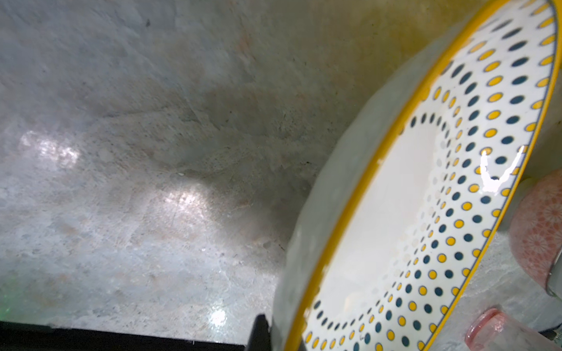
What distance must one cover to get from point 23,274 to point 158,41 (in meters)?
0.115

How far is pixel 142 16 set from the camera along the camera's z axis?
0.323 ft

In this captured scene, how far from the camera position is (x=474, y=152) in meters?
0.170

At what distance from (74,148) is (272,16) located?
3.88 inches

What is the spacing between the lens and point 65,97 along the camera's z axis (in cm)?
9.8

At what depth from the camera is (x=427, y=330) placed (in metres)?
0.184

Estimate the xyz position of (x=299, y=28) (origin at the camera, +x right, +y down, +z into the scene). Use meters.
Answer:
(0.008, -0.064, 0.123)

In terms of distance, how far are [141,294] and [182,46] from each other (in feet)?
0.399

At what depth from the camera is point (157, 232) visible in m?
0.132

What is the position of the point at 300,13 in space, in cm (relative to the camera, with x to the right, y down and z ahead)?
(0.9, -6.9, 12.1)

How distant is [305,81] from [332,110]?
0.023 m

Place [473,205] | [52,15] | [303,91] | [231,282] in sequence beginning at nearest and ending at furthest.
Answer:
[52,15]
[303,91]
[231,282]
[473,205]

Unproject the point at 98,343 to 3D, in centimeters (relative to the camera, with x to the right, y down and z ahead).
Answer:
(-10.3, 8.8, 14.2)

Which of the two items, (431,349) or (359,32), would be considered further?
(431,349)

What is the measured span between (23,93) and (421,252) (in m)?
0.235

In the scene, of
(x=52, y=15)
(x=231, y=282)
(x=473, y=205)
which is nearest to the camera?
(x=52, y=15)

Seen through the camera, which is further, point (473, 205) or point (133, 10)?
point (473, 205)

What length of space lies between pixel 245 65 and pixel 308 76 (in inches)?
1.31

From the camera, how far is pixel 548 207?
0.210 m

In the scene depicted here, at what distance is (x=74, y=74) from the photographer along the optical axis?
0.096 meters

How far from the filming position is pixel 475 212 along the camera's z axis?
188mm

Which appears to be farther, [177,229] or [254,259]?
[254,259]

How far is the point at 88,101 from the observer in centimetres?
10.1
